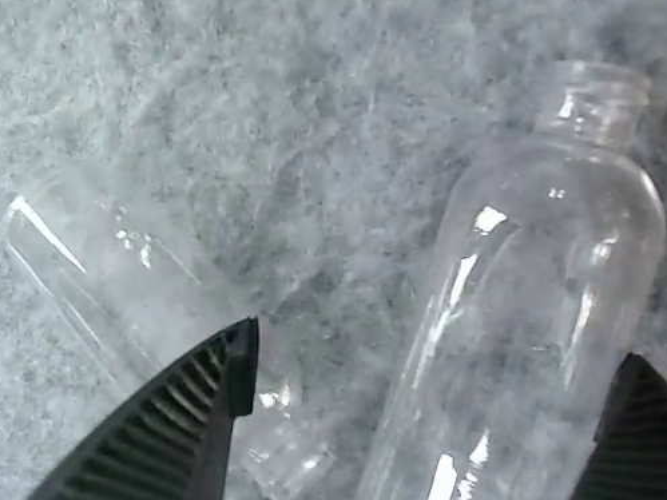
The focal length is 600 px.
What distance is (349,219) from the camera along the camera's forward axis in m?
0.170

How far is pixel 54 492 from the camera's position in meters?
0.087

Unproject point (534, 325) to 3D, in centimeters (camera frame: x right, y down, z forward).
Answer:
(4.8, 1.8, 14.6)

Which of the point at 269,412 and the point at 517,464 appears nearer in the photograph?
the point at 517,464

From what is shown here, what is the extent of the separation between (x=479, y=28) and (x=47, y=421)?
0.200 metres

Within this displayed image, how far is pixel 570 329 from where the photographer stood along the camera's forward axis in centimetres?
14.2

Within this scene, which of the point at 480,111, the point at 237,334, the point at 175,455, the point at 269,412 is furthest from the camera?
the point at 269,412

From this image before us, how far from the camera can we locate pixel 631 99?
0.137 meters

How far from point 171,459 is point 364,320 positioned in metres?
0.080

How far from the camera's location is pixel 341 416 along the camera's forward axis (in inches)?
6.64

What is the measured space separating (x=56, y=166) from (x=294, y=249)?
0.364 ft

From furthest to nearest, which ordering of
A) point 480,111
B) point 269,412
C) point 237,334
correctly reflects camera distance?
point 269,412 > point 480,111 > point 237,334

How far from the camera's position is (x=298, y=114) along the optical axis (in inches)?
7.05

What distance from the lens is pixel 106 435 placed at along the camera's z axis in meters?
0.098

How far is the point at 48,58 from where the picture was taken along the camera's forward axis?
0.233 m

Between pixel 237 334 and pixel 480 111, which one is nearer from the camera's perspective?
pixel 237 334

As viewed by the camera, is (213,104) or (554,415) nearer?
(554,415)

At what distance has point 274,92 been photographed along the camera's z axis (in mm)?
183

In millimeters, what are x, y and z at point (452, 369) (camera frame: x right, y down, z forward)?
(30, 31, 155)

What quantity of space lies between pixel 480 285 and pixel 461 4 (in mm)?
73

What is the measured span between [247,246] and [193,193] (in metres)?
0.028

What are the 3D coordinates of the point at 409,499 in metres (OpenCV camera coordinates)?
(0.020, 0.065, 0.159)

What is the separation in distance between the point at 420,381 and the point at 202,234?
84 millimetres
